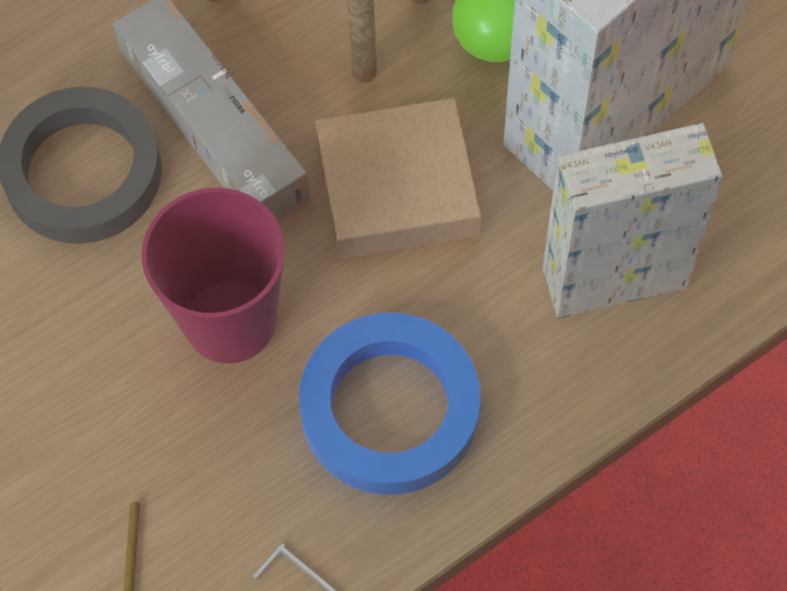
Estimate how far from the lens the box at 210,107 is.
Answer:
1.26 m
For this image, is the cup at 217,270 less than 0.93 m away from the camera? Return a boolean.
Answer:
False
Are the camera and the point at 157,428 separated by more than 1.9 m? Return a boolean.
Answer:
False
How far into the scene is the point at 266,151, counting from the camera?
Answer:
1.24 m
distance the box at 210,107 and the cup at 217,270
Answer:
0.11 m
